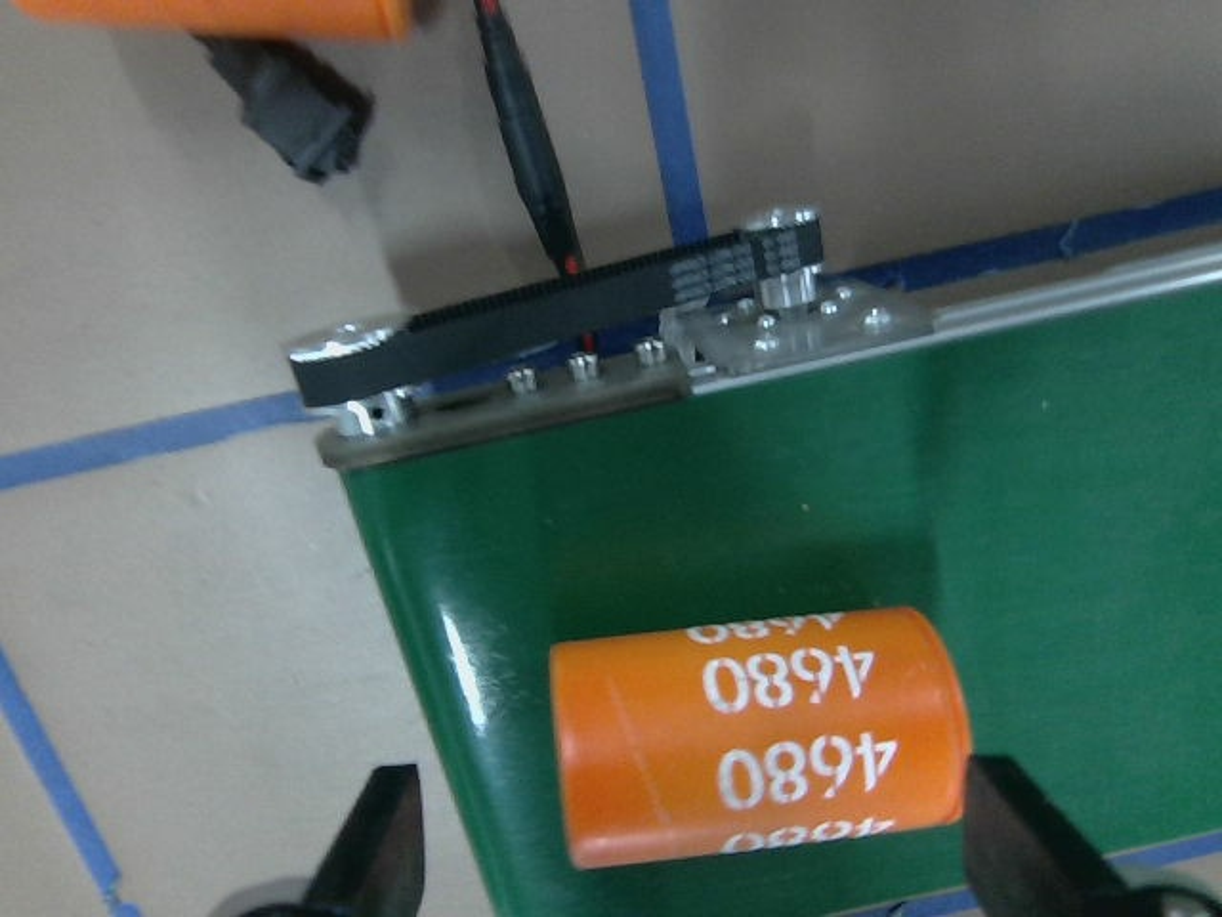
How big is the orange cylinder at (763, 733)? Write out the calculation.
Physical size ≈ 8.4 cm
Edge pixels: (557, 756), (965, 712)
Apparent size = √((965 − 557)² + (756 − 712)²) = 410 px
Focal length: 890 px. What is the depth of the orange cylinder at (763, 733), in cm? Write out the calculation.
Depth = focal length × physical size ÷ apparent size = 890 × 8.4 ÷ 410 = 18.2 cm
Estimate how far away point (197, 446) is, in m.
0.257
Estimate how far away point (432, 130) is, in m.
0.231
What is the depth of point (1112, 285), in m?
0.188
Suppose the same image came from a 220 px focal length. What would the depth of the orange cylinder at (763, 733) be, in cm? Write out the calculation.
Depth = focal length × physical size ÷ apparent size = 220 × 8.4 ÷ 410 = 4.5 cm
